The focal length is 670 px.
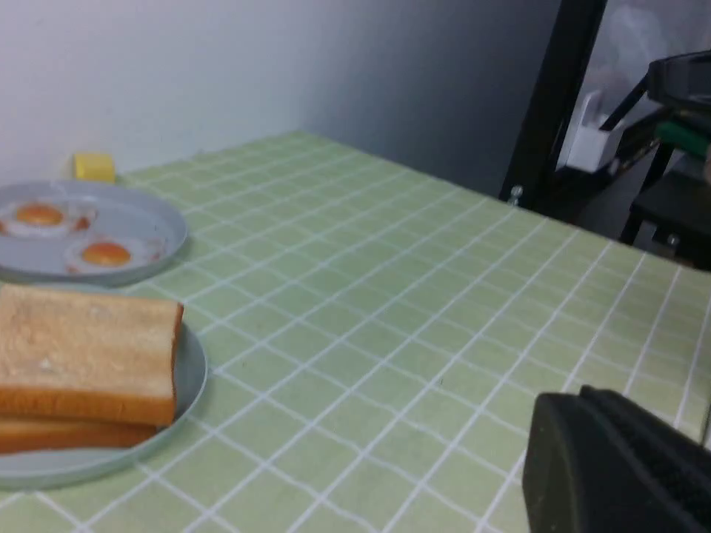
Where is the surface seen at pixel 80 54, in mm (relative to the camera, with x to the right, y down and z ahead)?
(-260, -201, 625)

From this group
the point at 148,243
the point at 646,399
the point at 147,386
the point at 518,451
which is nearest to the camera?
the point at 147,386

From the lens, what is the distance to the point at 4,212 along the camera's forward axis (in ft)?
1.89

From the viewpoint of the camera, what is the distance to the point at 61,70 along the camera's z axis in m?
0.61

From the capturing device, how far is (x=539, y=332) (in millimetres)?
584

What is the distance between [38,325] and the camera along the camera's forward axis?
384mm

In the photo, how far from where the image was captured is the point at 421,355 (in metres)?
0.52

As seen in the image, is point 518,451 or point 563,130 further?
point 563,130

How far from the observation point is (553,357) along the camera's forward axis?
0.55 m

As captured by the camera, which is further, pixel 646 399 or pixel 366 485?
pixel 646 399

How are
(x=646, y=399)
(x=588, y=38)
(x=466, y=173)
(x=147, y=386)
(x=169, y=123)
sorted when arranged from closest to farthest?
(x=147, y=386) → (x=646, y=399) → (x=169, y=123) → (x=588, y=38) → (x=466, y=173)

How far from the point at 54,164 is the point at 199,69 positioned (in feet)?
0.70

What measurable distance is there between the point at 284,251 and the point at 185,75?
26.8 cm

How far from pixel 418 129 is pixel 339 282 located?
83.2cm

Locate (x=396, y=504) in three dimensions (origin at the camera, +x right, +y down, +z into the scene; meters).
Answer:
(0.023, 0.132, 0.373)

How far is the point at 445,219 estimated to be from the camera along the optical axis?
0.78 m

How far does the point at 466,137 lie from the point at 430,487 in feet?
4.29

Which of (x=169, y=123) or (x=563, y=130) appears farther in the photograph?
(x=563, y=130)

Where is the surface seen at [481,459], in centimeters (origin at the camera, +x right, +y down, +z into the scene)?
(7.8, 12.0, 42.2)

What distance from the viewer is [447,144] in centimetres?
152.2

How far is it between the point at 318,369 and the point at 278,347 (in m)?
0.04

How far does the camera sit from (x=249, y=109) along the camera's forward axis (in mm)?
877

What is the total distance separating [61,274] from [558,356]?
15.53 inches
